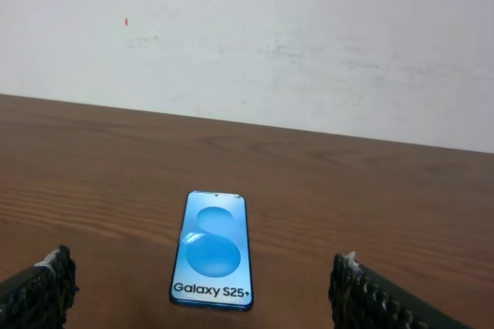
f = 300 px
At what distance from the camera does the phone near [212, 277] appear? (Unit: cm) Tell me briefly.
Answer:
The camera is separated from the phone near [212, 277] by 28.1 cm.
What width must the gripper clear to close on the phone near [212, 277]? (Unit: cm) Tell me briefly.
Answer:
The width of the phone near [212, 277] is 7.3 cm.
